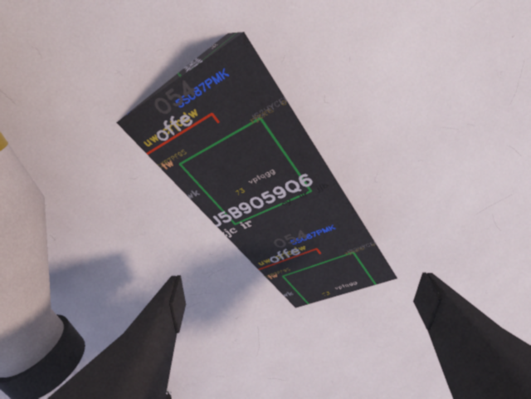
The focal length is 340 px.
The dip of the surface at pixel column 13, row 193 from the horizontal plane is 77 degrees.
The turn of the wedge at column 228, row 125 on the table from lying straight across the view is 55 degrees.
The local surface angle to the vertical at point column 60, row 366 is 44 degrees.
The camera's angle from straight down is 30 degrees.
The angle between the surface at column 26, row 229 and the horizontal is 75 degrees.
